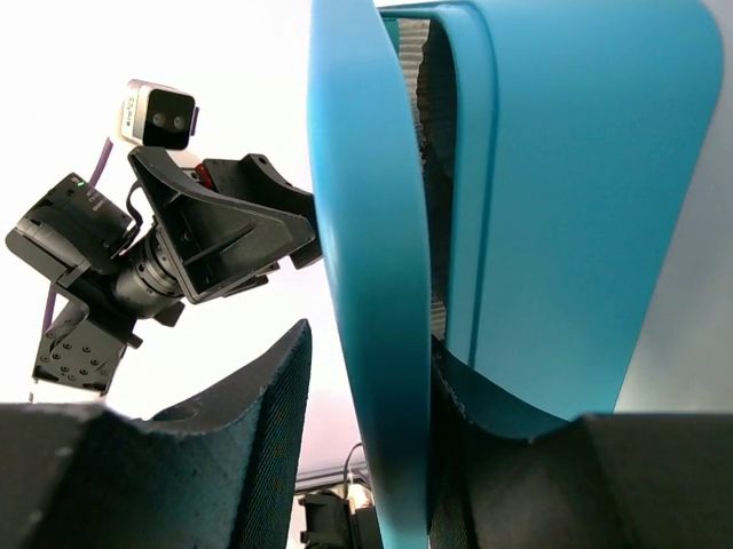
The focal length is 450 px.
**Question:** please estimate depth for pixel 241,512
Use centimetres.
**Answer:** 6.8 centimetres

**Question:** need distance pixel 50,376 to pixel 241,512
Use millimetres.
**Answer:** 376 millimetres

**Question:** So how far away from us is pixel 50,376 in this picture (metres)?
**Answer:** 0.357 metres

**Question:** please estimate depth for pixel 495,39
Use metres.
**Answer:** 0.092 metres

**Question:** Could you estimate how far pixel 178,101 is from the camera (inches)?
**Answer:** 12.5 inches

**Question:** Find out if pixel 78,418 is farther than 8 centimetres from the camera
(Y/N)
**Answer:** N

